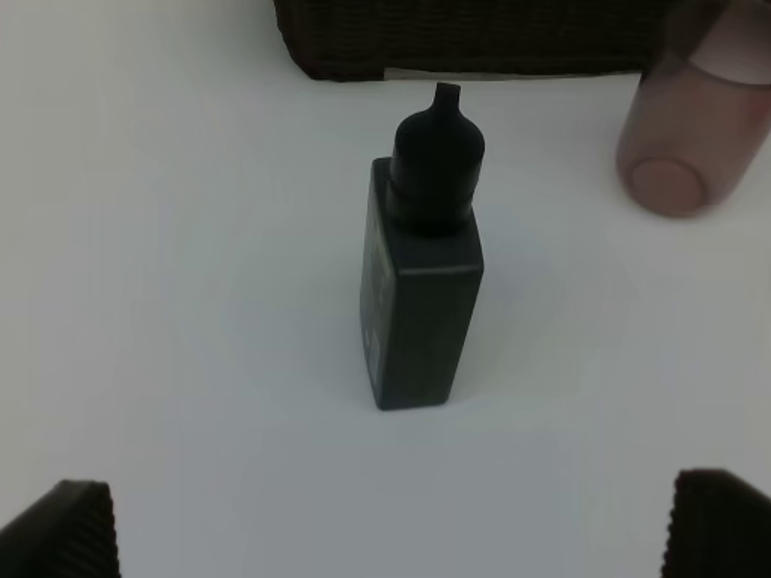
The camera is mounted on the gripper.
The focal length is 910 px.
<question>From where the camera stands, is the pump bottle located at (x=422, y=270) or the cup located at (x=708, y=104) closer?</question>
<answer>The pump bottle.</answer>
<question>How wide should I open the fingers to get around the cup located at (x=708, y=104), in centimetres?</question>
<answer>About 6.4 centimetres.</answer>
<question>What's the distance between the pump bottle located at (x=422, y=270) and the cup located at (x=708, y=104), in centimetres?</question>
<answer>About 18.6 centimetres.</answer>
